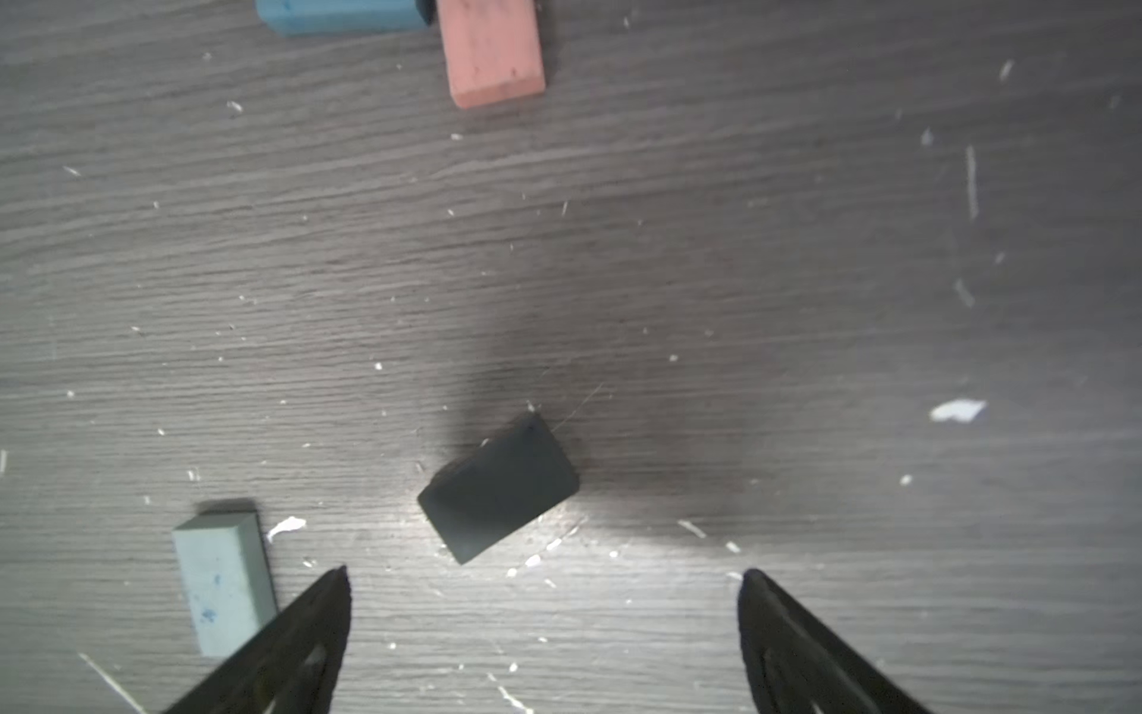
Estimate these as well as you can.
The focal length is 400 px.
When the black eraser at (493, 489) and the light blue rectangular eraser at (228, 588) are slid together sideways, which edge of the black eraser at (493, 489) makes contact, right or left? left
Reading this photo right to left, which comes first, the light blue rectangular eraser at (228, 588) or the black eraser at (493, 489)? the black eraser
